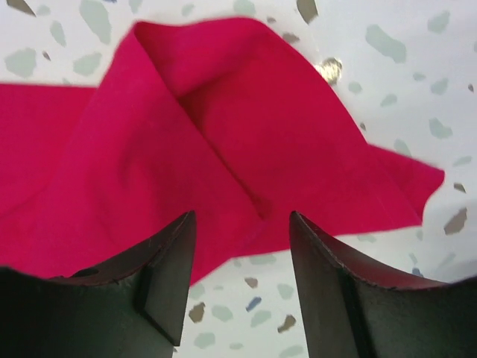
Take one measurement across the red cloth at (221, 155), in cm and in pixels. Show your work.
Actual size ≈ 16.0 cm
Edge pixels: (221, 19), (221, 263)
Size in pixels = 263 − 19 = 244 px
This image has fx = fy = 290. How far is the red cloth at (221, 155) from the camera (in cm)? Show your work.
Distance from the camera = focal length × actual size ÷ size in pixels = 290 × 16.0 ÷ 244 = 19.0 cm
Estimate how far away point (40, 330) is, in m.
0.041
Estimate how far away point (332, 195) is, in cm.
20.6
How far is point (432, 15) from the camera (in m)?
0.178
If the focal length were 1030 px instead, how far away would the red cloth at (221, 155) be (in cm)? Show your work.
Distance from the camera = focal length × actual size ÷ size in pixels = 1030 × 16.0 ÷ 244 = 67.5 cm
